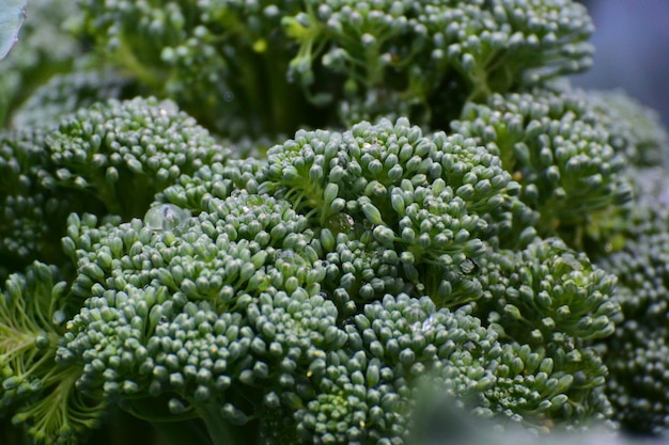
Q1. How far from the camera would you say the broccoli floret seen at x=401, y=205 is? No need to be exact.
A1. 16 centimetres.

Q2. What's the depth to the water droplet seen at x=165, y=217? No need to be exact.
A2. 17 centimetres.

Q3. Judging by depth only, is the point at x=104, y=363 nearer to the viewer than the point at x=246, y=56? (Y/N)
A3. Y.

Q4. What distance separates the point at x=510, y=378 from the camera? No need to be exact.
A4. 16 centimetres.

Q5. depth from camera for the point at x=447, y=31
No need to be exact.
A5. 19 centimetres.

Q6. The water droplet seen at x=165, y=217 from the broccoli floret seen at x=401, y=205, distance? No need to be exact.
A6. 4 centimetres.

